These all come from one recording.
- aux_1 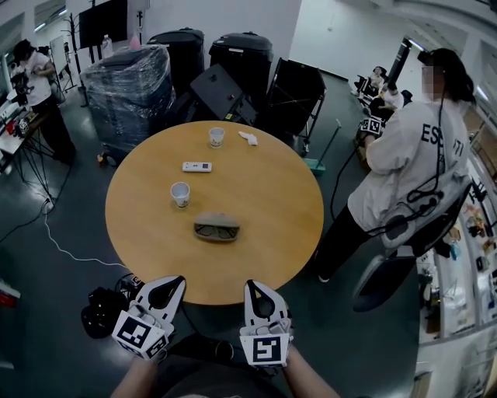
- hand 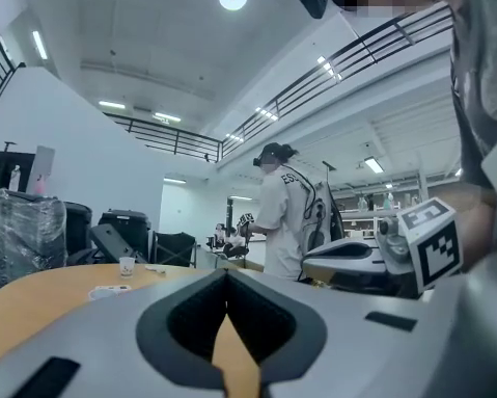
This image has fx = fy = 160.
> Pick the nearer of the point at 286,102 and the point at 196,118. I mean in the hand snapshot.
the point at 286,102
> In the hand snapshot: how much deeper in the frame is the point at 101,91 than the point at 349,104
1.82 metres
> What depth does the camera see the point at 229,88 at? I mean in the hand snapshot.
4.54 metres
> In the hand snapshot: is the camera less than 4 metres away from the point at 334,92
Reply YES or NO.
YES
